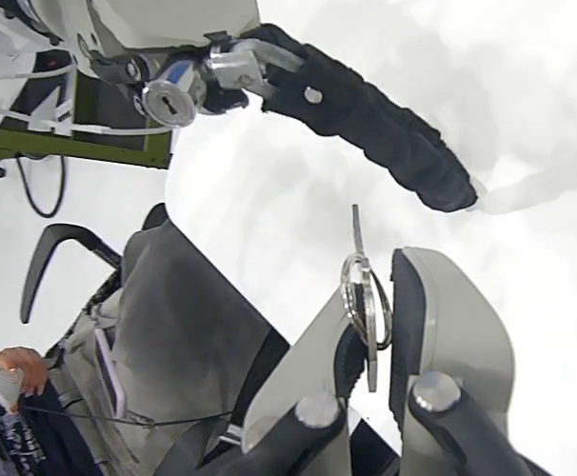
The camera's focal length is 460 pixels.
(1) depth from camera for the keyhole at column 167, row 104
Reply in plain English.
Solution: About 18.3 cm.
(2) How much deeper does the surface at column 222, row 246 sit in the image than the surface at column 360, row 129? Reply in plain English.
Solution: 39.1 cm farther.
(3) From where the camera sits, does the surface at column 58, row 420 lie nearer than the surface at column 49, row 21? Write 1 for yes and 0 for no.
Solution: 0
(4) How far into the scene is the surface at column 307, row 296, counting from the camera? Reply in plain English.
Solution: Approximately 50.9 cm.
